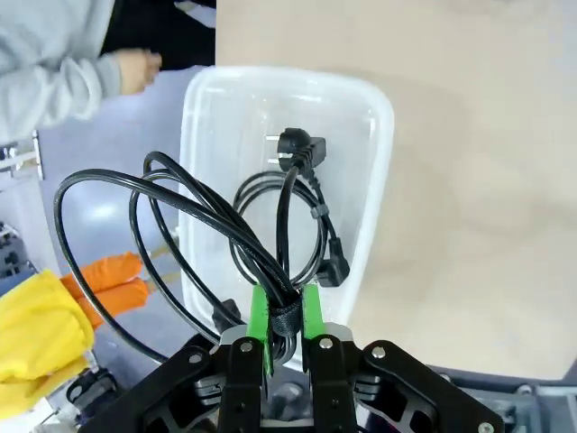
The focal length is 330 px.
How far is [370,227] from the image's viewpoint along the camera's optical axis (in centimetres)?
28.9

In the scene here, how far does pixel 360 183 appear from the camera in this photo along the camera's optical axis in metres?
0.384

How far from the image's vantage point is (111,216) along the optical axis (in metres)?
2.031

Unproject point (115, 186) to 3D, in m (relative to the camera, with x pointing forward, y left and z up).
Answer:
(1.913, 1.111, 0.235)

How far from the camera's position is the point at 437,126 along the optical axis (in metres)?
0.331

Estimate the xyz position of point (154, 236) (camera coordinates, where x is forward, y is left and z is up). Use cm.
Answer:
(188.3, 80.9, -8.7)

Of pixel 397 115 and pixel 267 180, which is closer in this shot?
pixel 397 115

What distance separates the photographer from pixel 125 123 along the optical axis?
66.75 inches

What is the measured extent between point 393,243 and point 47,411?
353.6 cm

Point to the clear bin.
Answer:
(383,126)

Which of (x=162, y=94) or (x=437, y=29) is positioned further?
(x=162, y=94)

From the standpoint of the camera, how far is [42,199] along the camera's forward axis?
2.463m

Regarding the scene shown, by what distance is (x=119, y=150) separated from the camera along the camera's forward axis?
5.847ft

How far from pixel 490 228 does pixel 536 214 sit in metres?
0.064

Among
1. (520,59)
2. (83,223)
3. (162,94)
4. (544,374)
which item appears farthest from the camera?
(83,223)

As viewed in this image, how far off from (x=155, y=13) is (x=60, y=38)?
0.212m

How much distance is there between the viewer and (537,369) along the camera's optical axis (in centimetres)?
35.9

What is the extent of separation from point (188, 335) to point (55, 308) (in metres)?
1.128
